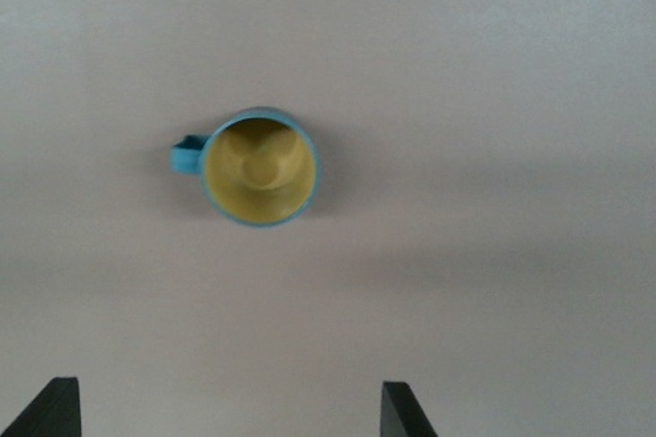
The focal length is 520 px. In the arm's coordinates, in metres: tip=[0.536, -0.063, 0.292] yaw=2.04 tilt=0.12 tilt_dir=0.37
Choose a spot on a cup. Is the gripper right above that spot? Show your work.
Cup: at (255, 166)
Spot straight below the gripper: (255, 206)
Error right in the image ≈ -0.001 m
Error up in the image ≈ 0.023 m
Image right, in the arm's axes = (cos(yaw), sin(yaw)) = (cos(2.04), sin(2.04)) = (-0.452, 0.892)
Image up, in the arm's axes = (-sin(yaw), cos(yaw)) = (-0.892, -0.452)
Move = error right × image right + error up × image up = -0.001 × (-0.452, 0.892) + 0.023 × (-0.892, -0.452) = (-0.020, -0.011) m
Goal = tip + move = (0.536, -0.063) + (-0.020, -0.011) = (0.516, -0.074) m
Distance to move = √((-0.020)² + (-0.011)²) = 0.023 m
Lined up (within 0.02 m)? 0.023 ≥ 0.02, so no
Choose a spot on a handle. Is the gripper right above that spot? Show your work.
Handle: at (187, 150)
Spot straight below the gripper: (255, 206)
Error right in the image ≈ -0.047 m
Error up in the image ≈ 0.049 m
Image right, in the arm's axes = (cos(yaw), sin(yaw)) = (cos(2.04), sin(2.04)) = (-0.452, 0.892)
Image up, in the arm's axes = (-sin(yaw), cos(yaw)) = (-0.892, -0.452)
Move = error right × image right + error up × image up = -0.047 × (-0.452, 0.892) + 0.049 × (-0.892, -0.452) = (-0.022, -0.064) m
Goal = tip + move = (0.536, -0.063) + (-0.022, -0.064) = (0.514, -0.127) m
Distance to move = √((-0.022)² + (-0.064)²) = 0.068 m
Lined up (within 0.02 m)? 0.068 ≥ 0.02, so no
